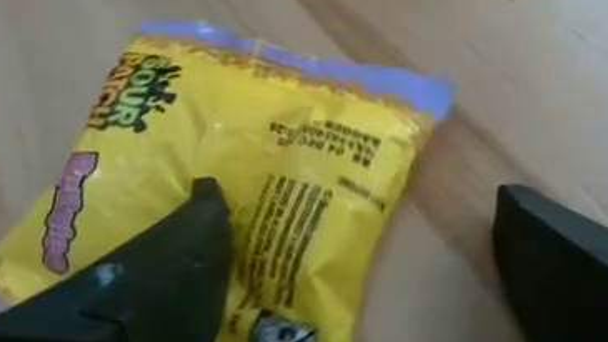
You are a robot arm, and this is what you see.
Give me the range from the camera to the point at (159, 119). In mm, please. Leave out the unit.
108
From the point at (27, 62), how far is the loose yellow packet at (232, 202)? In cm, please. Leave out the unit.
6.9
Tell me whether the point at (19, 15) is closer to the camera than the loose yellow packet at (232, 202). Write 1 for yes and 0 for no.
0
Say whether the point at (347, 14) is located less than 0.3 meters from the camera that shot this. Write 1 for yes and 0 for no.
1
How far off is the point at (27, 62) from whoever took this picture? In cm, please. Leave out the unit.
13.1
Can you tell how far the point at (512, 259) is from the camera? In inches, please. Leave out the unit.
3.8
